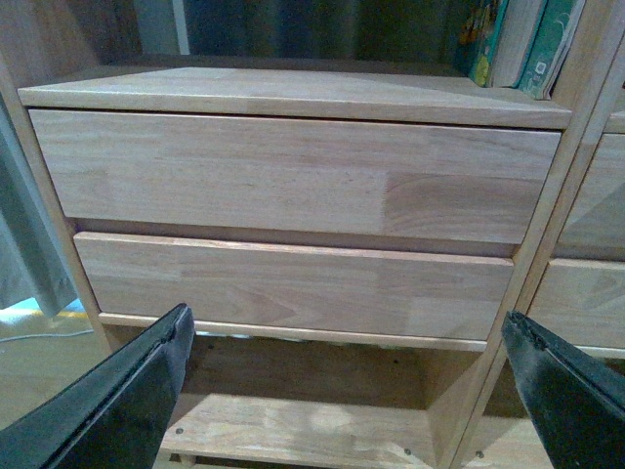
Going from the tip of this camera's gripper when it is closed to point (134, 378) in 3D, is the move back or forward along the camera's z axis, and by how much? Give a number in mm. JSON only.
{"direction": "back", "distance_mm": 28}

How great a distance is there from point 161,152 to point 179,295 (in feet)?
0.68

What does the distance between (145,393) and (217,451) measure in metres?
0.79

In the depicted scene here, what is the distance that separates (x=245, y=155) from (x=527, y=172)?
295mm

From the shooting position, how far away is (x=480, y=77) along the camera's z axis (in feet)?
1.54

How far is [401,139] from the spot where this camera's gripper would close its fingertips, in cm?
32.5

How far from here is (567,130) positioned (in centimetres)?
37.5

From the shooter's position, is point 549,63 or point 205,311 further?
point 205,311

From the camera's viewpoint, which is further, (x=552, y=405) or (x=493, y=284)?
(x=493, y=284)

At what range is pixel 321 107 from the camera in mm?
385

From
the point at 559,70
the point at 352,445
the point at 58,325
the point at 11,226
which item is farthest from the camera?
the point at 58,325

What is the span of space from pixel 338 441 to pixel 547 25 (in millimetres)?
753

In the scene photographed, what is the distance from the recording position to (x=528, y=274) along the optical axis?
0.47 m

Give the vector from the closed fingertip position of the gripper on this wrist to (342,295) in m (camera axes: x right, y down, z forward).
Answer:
(0.030, 0.051, 0.405)

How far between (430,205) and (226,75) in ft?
1.00

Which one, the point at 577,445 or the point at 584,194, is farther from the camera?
the point at 584,194

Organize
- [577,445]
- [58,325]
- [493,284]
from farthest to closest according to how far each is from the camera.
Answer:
[58,325], [493,284], [577,445]

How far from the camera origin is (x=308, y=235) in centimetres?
47.3

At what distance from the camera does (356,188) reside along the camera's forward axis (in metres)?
0.43

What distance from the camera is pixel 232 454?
746 mm

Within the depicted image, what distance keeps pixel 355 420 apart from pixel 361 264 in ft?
1.60

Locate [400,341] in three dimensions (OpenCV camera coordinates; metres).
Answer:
(0.124, 0.142, 0.545)

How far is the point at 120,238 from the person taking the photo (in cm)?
49.8

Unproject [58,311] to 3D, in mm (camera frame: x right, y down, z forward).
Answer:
(-811, 228, 1232)

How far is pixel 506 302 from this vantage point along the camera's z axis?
19.33 inches

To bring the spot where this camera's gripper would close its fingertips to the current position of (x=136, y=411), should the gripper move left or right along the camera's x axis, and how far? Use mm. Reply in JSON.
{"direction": "left", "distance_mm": 43}

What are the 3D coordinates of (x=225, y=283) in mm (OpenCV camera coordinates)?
(-115, 58, 517)
